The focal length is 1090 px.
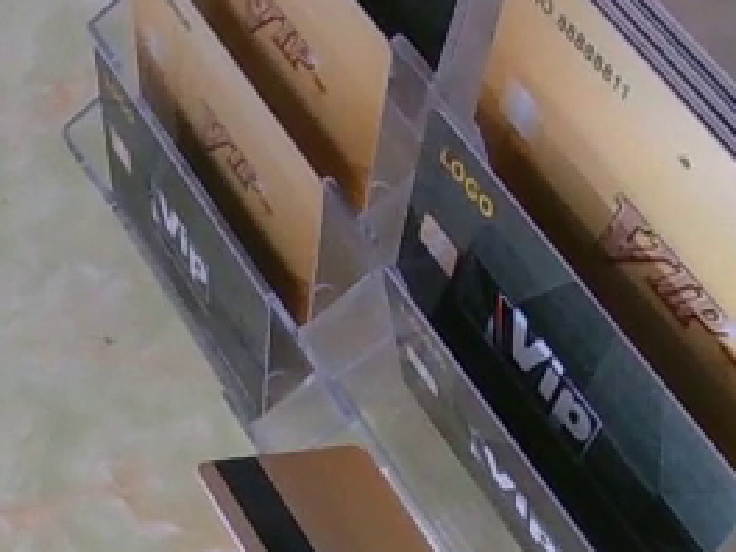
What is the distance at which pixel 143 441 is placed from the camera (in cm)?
29.0

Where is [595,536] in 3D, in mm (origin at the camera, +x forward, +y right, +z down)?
(187, 40, 46)

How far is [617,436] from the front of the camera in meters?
0.17

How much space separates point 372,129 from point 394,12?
2.2 cm

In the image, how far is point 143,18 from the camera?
0.27 meters

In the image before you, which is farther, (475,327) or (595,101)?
(475,327)

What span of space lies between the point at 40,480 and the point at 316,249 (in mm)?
117

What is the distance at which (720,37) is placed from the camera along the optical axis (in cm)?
27.5

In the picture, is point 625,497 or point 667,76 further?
point 625,497

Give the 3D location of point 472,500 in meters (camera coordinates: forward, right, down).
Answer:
(0.255, 0.025, 0.054)

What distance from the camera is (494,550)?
25.0 cm

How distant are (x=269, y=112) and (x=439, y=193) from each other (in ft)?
0.15

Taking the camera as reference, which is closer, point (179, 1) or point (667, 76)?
point (667, 76)

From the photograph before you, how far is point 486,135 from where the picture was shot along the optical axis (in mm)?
194

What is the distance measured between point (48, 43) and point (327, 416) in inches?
5.99

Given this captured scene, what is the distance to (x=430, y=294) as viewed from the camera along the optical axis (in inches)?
8.37

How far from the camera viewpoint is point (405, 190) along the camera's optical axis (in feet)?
0.67

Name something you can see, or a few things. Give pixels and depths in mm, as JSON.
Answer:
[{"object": "credit cards", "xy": [681, 238], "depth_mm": 156}]
